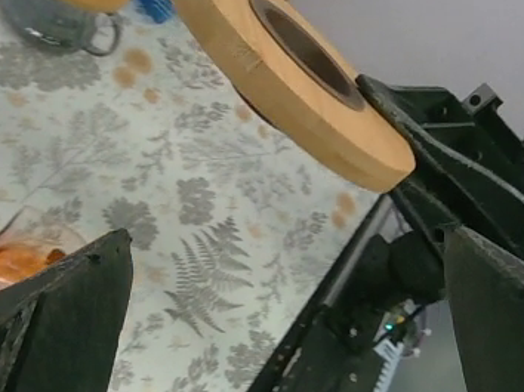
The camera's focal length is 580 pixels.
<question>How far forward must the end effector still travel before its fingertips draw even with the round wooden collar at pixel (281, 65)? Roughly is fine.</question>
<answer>Approx. 6 centimetres.</answer>
